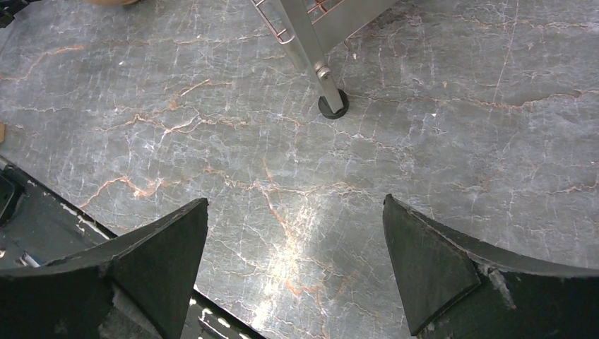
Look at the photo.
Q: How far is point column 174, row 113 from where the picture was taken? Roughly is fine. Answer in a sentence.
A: Point column 174, row 113 is at a depth of 299 millimetres.
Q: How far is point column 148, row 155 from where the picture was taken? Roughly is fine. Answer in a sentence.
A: Point column 148, row 155 is at a depth of 296 millimetres.
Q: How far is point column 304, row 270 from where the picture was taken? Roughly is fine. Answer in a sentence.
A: Point column 304, row 270 is at a depth of 219 millimetres.
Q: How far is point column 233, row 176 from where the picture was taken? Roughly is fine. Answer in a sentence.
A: Point column 233, row 176 is at a depth of 258 millimetres.
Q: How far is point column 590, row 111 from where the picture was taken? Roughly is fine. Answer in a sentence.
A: Point column 590, row 111 is at a depth of 184 millimetres.
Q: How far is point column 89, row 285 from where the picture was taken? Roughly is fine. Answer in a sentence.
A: Point column 89, row 285 is at a depth of 64 millimetres.
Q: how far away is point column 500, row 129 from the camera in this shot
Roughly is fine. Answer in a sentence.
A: The range from the camera to point column 500, row 129 is 198 millimetres.
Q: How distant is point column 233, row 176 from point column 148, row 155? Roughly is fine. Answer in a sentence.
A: Between point column 148, row 155 and point column 233, row 176, the distance is 101 millimetres.
